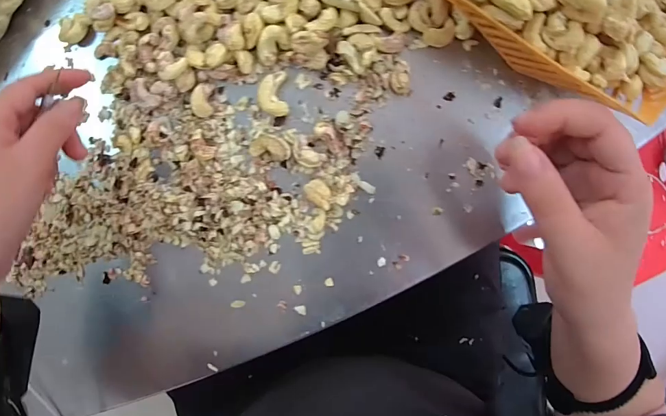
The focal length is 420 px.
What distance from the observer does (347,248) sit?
10.58 inches

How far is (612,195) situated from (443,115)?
13.0cm

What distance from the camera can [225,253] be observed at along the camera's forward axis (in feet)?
0.880

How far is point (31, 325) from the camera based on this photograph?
21.9 cm

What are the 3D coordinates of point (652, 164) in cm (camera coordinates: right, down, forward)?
(45.0, -5.4, 46.4)

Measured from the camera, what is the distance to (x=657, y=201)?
0.467m

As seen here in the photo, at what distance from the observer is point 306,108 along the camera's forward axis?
0.262 metres

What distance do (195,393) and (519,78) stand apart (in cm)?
41.6

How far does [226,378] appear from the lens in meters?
0.382

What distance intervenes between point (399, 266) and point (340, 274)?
3.8 centimetres

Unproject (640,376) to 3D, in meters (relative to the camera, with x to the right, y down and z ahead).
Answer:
(0.209, 0.115, 0.212)

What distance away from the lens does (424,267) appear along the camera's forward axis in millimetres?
268

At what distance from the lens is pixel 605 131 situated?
0.471ft

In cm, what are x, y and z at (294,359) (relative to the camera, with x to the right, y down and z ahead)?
(-3.5, 14.2, 37.8)

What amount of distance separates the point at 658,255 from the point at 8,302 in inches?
28.46

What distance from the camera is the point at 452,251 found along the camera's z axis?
0.875ft
